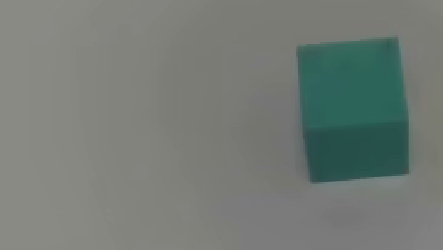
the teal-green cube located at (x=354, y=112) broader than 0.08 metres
no
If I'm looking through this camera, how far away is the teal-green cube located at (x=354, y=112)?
roughly 0.381 metres
